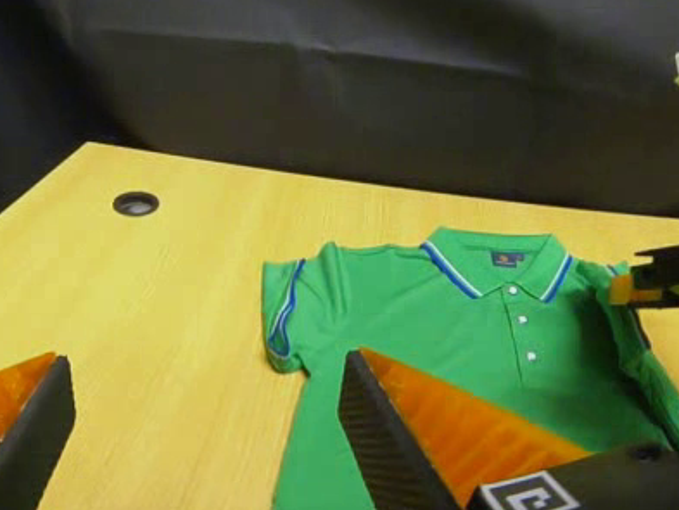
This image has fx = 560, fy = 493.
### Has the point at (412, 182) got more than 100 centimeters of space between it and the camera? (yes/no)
no

